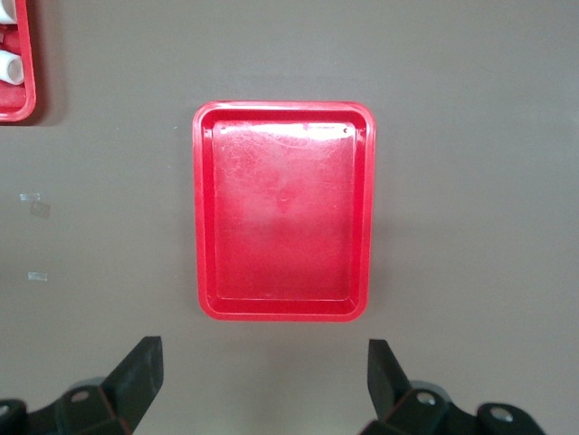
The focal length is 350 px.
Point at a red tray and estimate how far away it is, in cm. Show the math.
Position in the image: (284, 168)
Edge pixels: (284, 101), (284, 320)
Apparent size = 320 − 101 = 219 px
True size ≈ 33.1 cm
Depth = focal length × true size ÷ apparent size = 350 × 33.1 ÷ 219 = 52.9 cm
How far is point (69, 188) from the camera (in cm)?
55.2
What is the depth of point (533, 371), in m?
0.591
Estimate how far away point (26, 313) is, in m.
0.586
